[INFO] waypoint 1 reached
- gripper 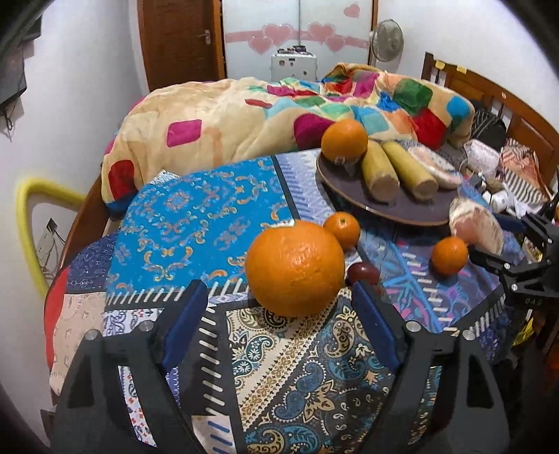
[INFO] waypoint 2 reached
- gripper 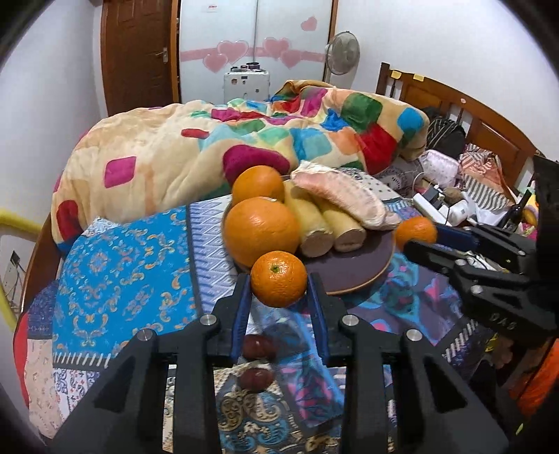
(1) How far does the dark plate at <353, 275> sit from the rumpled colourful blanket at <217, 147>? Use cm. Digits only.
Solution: 38
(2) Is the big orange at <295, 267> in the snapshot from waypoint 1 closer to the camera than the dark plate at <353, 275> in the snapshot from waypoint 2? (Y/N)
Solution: Y
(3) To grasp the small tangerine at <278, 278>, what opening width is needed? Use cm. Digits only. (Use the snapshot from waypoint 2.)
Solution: 3
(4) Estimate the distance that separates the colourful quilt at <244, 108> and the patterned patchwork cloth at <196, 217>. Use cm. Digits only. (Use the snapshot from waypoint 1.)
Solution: 40
